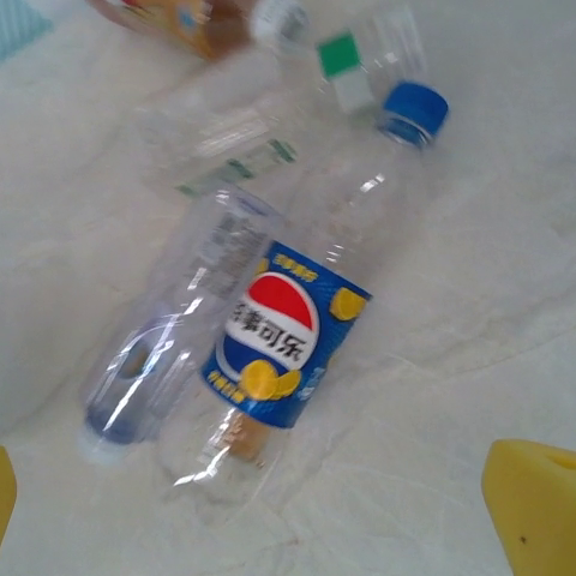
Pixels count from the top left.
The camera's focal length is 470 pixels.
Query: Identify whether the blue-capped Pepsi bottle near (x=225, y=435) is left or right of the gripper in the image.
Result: Left
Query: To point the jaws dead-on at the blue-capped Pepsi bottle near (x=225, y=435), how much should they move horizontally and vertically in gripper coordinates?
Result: 11 millimetres left, 130 millimetres down
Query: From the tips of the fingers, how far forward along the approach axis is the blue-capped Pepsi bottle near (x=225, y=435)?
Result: 146 millimetres
